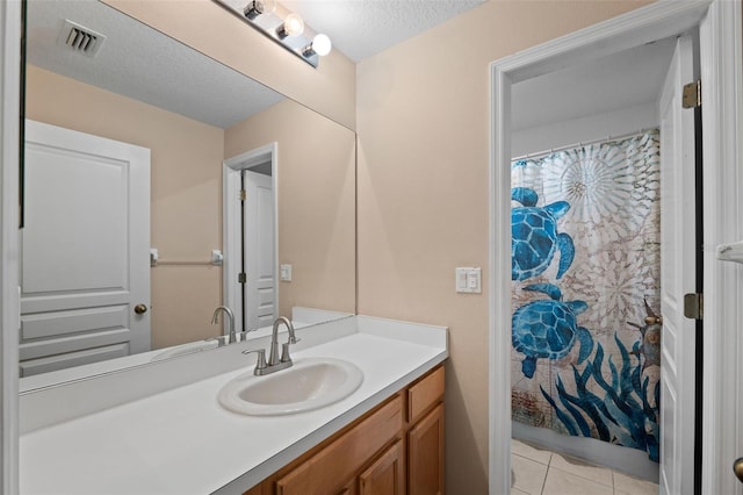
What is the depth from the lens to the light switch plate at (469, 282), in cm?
147.0
